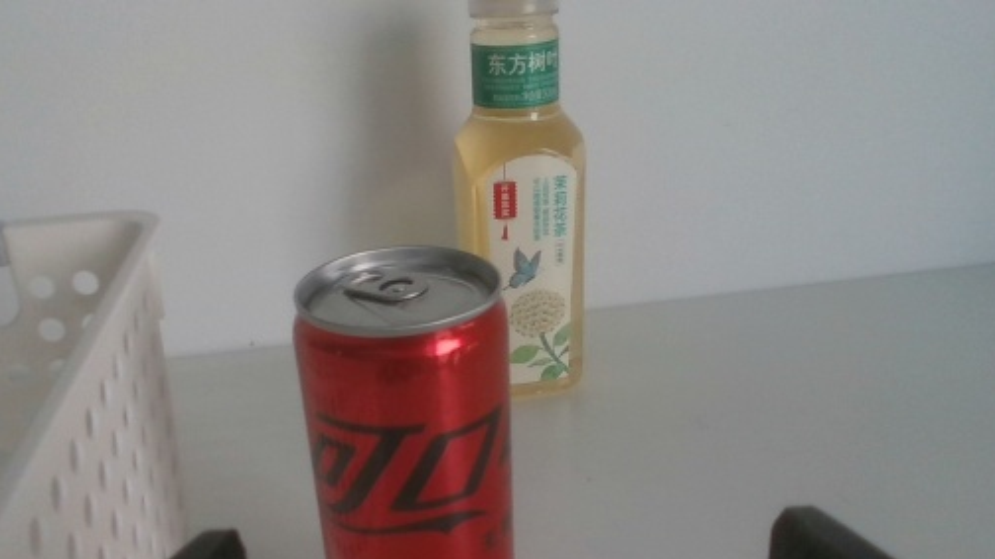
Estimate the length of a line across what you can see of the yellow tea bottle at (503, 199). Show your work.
Physical size ~ 6.1 cm
Opposite edges: (457, 199), (583, 199)
Apparent size = 583 - 457 = 126 px
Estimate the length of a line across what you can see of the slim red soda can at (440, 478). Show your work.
Physical size ~ 5.4 cm
Opposite edges: (315, 484), (510, 475)
Apparent size = sqrt((510 - 315)**2 + (484 - 475)**2) = 195 px
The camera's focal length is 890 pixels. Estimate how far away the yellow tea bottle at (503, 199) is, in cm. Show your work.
Distance = focal length * physical size / apparent size = 890 * 6.1 / 126 = 43.1 cm
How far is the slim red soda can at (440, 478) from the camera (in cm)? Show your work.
Distance = focal length * physical size / apparent size = 890 * 5.4 / 195 = 24.6 cm
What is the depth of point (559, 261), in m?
0.439
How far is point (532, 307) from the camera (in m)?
0.445
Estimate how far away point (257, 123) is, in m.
0.484
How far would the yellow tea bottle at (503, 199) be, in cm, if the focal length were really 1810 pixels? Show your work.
Distance = focal length * physical size / apparent size = 1810 * 6.1 / 126 = 87.6 cm
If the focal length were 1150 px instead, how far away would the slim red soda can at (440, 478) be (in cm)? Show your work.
Distance = focal length * physical size / apparent size = 1150 * 5.4 / 195 = 31.8 cm
